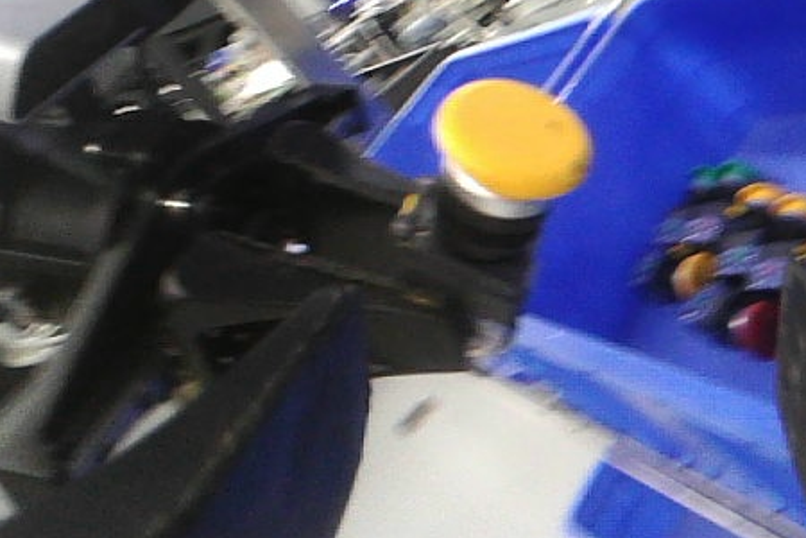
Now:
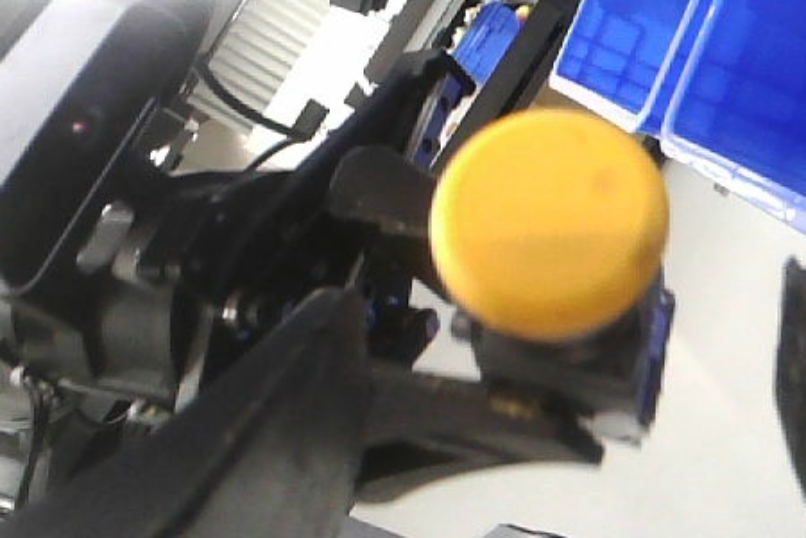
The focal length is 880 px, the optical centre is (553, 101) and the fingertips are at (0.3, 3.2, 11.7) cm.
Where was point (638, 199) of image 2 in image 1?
[577, 140]
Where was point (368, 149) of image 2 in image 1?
[306, 123]
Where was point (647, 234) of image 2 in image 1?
[579, 159]
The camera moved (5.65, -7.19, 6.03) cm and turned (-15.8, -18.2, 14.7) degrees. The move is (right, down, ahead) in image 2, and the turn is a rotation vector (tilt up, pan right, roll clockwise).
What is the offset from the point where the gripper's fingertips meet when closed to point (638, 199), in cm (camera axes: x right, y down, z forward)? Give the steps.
Same point in image 1: (577, 140)
Lens distortion: small
Corrected for the turn = (577, 140) rotated by (15.8, 18.2, -14.7) degrees = (850, -158)
Shift in y = -158 − 199 = -357 px
Pixels from centre = -158 − 101 = -259 px
Depth = (focal length × move down − pixels from centre × move ahead) ÷ shift = (880 × (-7.19) − (-259) × 6.03) ÷ (-357) = (-6327.2 − (-1561.77)) ÷ (-357) = -4765.43 ÷ (-357) = 13.3 cm
Right of the camera = (x − centre x) × depth ÷ focal length = (638 − 553) × 13.3 ÷ 880 = 1.3 cm
Down from the camera = (y − centre y) × depth ÷ focal length = (199 − 101) × 13.3 ÷ 880 = 1.5 cm
Offset = (right, down, depth) − fingertips = (1.3, 1.5, 13.3) − (0.3, 3.2, 11.7) = (1.0, -1.7, 1.6) cm
Would the fingertips close on that exact spot? no
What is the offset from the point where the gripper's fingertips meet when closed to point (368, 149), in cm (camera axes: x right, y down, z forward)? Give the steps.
Same point in image 1: (306, 123)
Lens distortion: small
Corrected for the turn = (306, 123) rotated by (15.8, 18.2, -14.7) degrees = (570, -94)
Shift in y = -94 − 149 = -243 px
Pixels from centre = -94 − 101 = -195 px
Depth = (focal length × move down − pixels from centre × move ahead) ÷ shift = (880 × (-7.19) − (-195) × 6.03) ÷ (-243) = (-6327.2 − (-1175.85)) ÷ (-243) = -5151.35 ÷ (-243) = 21.2 cm
Right of the camera = (x − centre x) × depth ÷ focal length = (368 − 553) × 21.2 ÷ 880 = -4.5 cm
Down from the camera = (y − centre y) × depth ÷ focal length = (149 − 101) × 21.2 ÷ 880 = 1.2 cm
Offset = (right, down, depth) − fingertips = (-4.5, 1.2, 21.2) − (0.3, 3.2, 11.7) = (-4.8, -2.0, 9.5) cm
Would the fingertips close on that exact spot? no
